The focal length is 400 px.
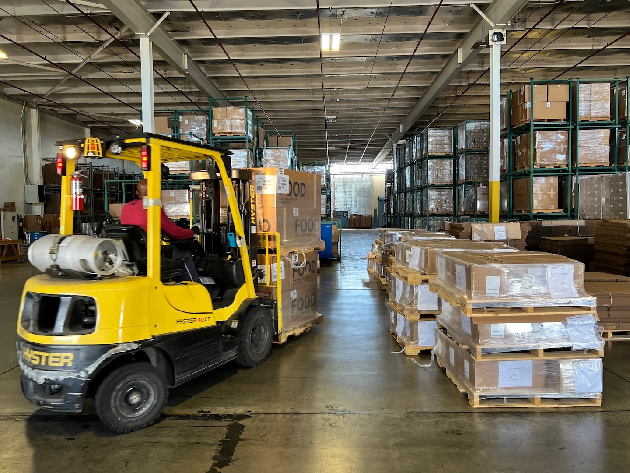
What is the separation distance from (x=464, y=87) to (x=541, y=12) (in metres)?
5.29

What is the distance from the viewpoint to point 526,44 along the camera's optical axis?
419 inches

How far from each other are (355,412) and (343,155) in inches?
1152

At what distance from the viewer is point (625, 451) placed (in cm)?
277

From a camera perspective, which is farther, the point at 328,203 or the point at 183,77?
the point at 328,203

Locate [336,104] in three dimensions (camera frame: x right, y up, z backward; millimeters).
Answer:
(857, 5329, -15977)

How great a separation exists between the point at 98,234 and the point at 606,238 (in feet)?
25.8

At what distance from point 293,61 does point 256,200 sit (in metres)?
8.11

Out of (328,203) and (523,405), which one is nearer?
(523,405)

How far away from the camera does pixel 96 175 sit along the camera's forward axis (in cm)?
1856

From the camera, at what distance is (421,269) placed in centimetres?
477

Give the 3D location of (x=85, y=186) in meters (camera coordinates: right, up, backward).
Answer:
(-10.30, 2.22, -17.72)

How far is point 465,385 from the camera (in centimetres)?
355

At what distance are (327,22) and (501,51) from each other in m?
4.87

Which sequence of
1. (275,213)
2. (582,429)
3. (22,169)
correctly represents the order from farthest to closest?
(22,169) → (275,213) → (582,429)

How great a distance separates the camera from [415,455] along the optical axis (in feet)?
9.03

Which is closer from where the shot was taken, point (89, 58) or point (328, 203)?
point (89, 58)

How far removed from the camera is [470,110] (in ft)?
59.2

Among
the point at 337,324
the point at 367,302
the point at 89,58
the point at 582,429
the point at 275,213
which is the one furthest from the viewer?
the point at 89,58

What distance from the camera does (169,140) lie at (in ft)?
10.6

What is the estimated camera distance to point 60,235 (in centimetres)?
322

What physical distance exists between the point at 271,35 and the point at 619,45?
9.39 metres

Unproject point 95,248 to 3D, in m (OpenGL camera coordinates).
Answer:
(-1.62, -0.09, -2.92)
